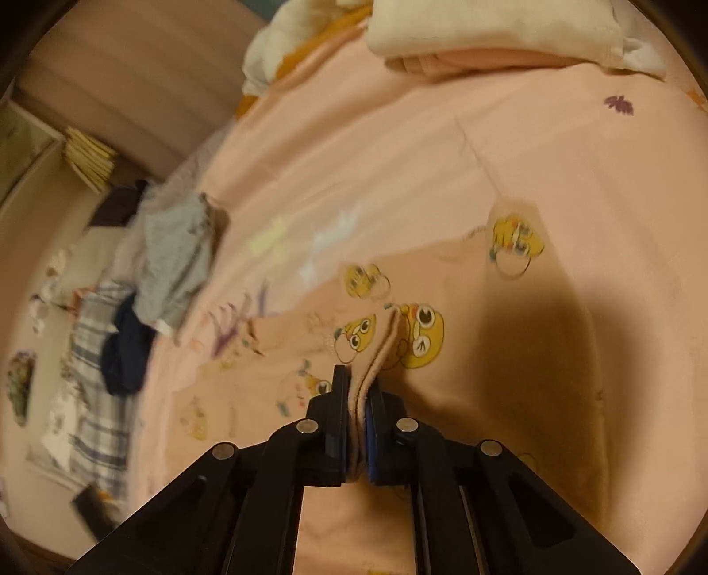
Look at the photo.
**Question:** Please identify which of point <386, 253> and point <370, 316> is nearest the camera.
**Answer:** point <370, 316>

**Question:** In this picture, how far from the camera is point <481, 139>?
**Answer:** around 143 mm

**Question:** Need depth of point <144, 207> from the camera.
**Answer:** around 840 mm

